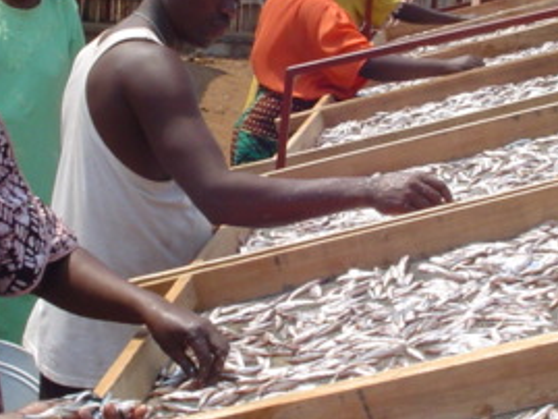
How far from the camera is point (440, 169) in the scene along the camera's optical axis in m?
5.16

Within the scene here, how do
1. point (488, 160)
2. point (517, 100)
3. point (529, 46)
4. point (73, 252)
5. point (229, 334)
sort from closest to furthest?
point (73, 252) < point (229, 334) < point (488, 160) < point (517, 100) < point (529, 46)

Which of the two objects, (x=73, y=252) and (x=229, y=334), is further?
(x=229, y=334)

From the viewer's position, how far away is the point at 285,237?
4.72 m

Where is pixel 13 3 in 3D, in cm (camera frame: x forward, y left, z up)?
(509, 114, 89)

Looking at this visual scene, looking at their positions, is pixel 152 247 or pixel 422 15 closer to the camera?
pixel 152 247

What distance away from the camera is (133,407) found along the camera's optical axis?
2.31m

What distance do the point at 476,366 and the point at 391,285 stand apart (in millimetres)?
1007

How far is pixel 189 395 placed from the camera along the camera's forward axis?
120 inches

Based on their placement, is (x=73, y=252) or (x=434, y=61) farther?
(x=434, y=61)

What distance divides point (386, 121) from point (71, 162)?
3481mm

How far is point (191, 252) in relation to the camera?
13.3 ft

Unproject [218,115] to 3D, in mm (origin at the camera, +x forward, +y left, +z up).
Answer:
(14402, 729, 1151)

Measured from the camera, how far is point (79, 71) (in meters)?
3.50

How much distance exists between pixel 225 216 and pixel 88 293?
580 millimetres

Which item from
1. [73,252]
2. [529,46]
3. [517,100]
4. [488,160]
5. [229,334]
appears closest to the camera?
[73,252]

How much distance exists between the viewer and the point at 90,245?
3686mm

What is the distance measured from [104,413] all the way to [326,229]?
102 inches

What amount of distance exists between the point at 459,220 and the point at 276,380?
1.10 m

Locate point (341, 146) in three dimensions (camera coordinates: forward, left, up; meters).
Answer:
(5.55, -0.29, 0.30)

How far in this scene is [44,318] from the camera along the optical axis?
12.0 ft

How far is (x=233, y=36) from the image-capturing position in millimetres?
17779

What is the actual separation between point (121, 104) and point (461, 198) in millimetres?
1693
